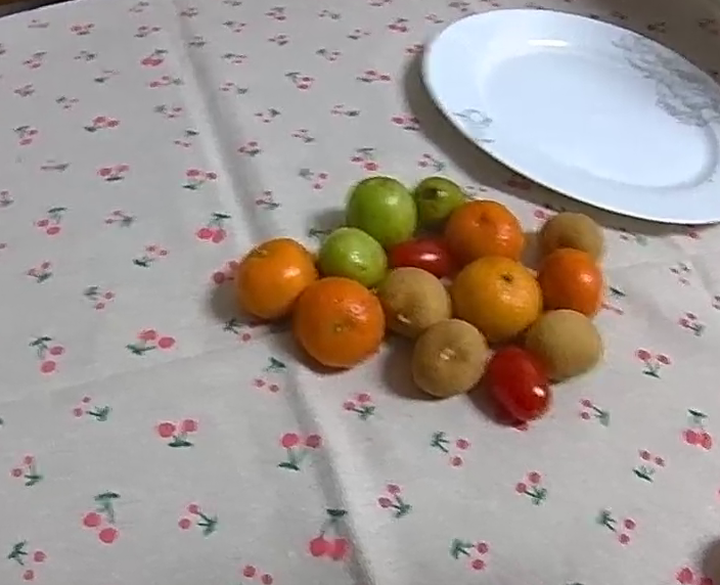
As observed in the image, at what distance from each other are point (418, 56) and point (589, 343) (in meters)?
0.237

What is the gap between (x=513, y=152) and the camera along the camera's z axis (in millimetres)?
369

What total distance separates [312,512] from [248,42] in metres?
0.304

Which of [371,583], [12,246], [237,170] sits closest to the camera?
[371,583]

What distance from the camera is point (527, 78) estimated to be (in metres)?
0.436

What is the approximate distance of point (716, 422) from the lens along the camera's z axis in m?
0.282

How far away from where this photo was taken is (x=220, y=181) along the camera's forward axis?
0.355 metres

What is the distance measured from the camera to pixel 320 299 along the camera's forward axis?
0.904ft

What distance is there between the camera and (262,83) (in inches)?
16.26

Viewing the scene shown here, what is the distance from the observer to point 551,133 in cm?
39.9

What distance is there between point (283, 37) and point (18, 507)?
1.054 feet

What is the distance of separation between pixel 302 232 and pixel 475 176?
9.6 centimetres

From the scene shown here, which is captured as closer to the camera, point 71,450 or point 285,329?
point 71,450

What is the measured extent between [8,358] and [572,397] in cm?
22.1

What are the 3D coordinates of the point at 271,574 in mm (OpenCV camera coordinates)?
(-27, 89, 229)

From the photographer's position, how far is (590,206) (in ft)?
1.196

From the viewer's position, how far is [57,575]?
0.729 feet

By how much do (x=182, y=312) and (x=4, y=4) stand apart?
517 mm

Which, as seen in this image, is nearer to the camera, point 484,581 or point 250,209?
point 484,581

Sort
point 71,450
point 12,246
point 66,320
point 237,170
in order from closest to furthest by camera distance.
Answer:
point 71,450 < point 66,320 < point 12,246 < point 237,170

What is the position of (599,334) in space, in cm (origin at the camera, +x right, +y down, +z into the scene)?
(9.3, 1.4, 28.5)

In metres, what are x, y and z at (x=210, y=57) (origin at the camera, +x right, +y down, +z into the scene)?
(-0.084, -0.139, 0.427)

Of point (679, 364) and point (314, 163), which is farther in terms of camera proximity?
point (314, 163)
